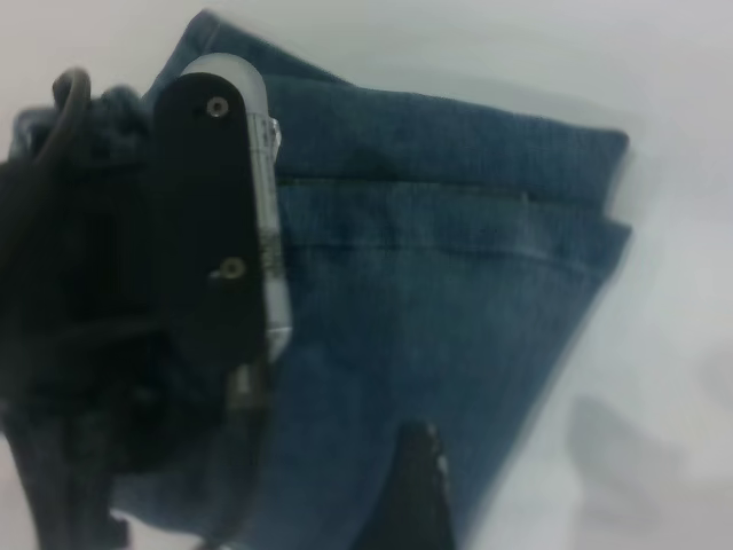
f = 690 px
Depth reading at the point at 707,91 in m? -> roughly 0.263 m
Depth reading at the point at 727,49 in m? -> roughly 0.266 m
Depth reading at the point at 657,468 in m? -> roughly 0.242 m
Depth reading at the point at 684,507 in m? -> roughly 0.237 m
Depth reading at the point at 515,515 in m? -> roughly 0.254 m
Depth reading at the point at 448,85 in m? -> roughly 0.302 m
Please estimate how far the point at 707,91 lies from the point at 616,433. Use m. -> roughly 0.132 m
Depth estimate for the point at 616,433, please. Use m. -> roughly 0.248 m
